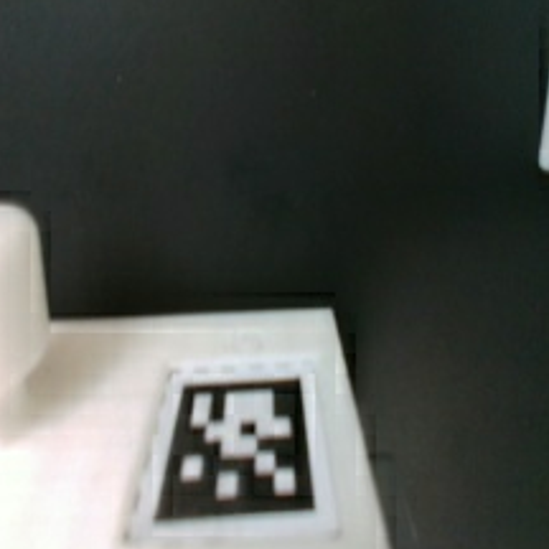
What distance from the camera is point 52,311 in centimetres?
8.8

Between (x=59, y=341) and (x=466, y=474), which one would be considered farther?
(x=466, y=474)

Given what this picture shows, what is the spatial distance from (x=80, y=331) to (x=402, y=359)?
0.233 ft

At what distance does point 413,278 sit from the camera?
9.1 centimetres

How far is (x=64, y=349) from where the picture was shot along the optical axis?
0.079 m

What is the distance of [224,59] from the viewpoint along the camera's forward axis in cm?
8.1

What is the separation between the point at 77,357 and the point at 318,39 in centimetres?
5.9

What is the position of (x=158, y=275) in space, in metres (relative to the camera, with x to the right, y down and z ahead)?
(-0.025, 0.000, 0.088)

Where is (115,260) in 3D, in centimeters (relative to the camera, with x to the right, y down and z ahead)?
(-3.4, -0.2, 8.7)

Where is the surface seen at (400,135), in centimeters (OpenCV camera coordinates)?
(2.7, -1.7, 8.5)

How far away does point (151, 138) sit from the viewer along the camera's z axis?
8.3cm

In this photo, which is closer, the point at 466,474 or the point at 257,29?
the point at 257,29

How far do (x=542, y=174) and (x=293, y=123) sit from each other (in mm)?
56

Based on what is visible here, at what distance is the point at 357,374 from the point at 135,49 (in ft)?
0.205

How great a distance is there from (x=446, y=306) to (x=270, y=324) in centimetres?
4.1

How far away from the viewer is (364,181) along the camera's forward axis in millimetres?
87

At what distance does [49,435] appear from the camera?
0.207 feet

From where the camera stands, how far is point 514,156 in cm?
8.7

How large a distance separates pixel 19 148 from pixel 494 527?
0.122m

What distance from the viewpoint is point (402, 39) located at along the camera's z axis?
8.2 centimetres
